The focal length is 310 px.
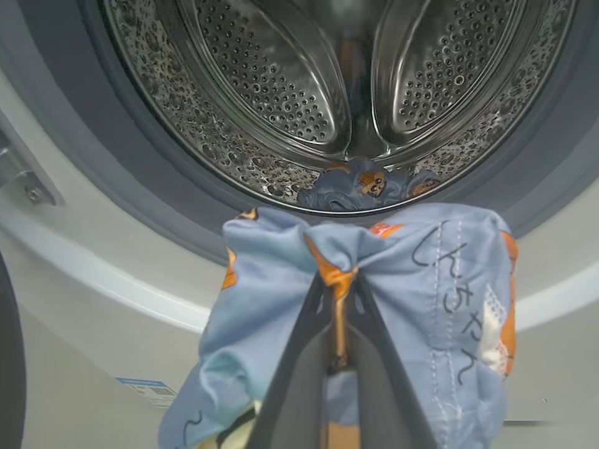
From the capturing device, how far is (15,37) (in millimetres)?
161

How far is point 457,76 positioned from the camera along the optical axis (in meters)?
0.462

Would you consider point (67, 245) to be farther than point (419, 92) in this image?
No

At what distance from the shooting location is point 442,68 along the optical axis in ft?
1.512

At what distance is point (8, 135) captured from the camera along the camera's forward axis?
0.199m

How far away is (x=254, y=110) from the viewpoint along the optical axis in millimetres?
576

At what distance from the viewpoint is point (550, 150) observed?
6.87 inches

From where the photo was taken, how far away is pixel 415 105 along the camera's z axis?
1.655 feet

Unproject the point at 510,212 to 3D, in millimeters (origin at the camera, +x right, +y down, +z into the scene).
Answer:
(139, -8, 189)

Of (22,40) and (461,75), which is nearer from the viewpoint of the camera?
(22,40)

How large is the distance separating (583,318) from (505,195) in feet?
0.457

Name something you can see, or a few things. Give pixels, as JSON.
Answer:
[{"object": "grey gasket", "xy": [121, 174]}, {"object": "clothes", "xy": [365, 183]}, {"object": "steel drum", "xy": [284, 86]}, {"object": "light blue garment", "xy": [433, 280]}]

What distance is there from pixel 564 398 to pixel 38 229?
22.28 inches

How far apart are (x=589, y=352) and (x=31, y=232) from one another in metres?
0.493

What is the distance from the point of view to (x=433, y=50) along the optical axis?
0.449 m

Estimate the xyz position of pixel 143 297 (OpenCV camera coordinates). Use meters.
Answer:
(-0.136, 0.065, 0.282)

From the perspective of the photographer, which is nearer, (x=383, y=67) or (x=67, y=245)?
(x=67, y=245)

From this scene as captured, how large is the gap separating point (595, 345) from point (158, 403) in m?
0.513
